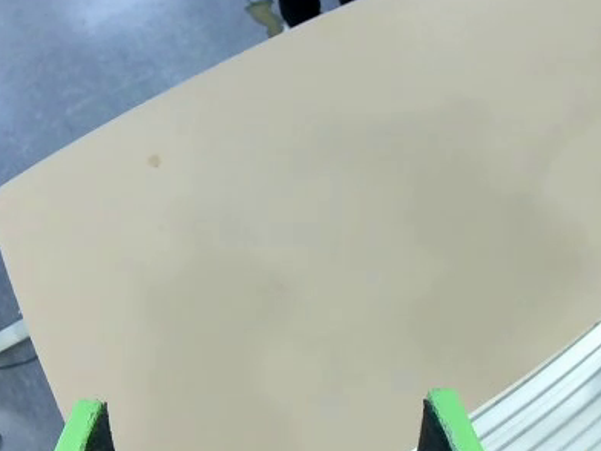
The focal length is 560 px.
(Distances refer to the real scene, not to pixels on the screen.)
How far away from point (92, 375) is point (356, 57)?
57.9 cm

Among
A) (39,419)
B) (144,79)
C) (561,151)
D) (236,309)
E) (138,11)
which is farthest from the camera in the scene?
(138,11)

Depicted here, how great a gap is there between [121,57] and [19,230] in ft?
4.63

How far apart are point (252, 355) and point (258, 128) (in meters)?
0.31

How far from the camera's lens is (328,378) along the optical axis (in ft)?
2.09

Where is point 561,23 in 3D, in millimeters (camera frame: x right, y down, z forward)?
(441, -342, 827)

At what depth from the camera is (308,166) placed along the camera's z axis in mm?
741

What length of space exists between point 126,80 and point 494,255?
5.284 feet

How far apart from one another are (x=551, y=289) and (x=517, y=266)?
5.4 centimetres

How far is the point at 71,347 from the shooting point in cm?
66.1

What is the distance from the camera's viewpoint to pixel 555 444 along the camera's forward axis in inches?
28.16

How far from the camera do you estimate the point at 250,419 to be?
620mm

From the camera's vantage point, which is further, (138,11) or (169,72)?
(138,11)

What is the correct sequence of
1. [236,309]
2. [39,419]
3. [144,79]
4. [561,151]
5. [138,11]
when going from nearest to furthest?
[236,309] → [561,151] → [39,419] → [144,79] → [138,11]

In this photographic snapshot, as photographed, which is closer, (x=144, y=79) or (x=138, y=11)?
(x=144, y=79)

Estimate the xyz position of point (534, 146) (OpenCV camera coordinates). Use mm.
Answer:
(332, -114, 740)

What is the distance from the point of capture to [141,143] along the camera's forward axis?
0.77 m

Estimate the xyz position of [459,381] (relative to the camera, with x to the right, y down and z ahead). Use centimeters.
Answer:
(19.0, 18.2, 62.6)

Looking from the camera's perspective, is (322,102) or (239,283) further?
(322,102)

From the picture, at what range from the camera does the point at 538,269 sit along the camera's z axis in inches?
26.49

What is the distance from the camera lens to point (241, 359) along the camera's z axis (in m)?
0.65

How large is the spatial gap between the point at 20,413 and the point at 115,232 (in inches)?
44.83

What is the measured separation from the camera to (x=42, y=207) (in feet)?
2.43
